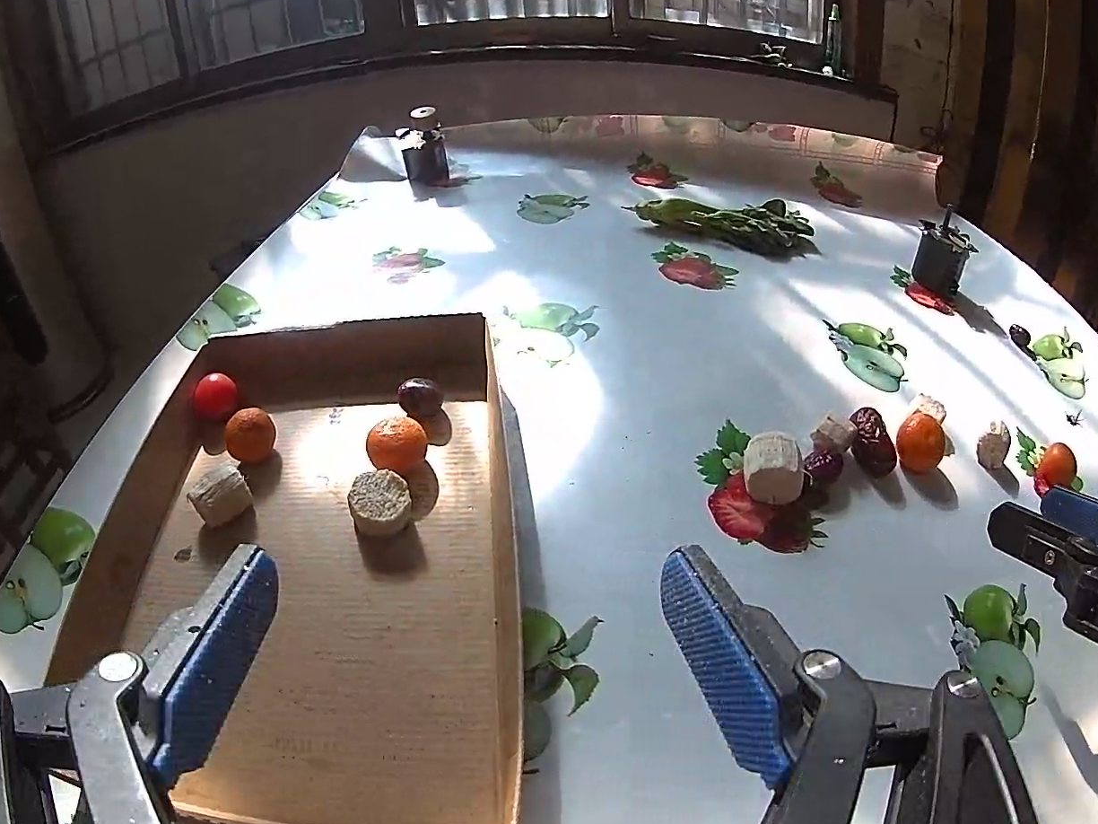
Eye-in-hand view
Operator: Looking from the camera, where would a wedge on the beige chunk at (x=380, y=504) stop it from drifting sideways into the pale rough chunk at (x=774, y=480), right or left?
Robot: right
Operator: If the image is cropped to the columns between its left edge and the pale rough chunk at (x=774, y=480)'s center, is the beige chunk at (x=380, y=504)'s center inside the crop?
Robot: yes
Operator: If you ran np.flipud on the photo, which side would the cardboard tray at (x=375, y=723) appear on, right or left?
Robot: left
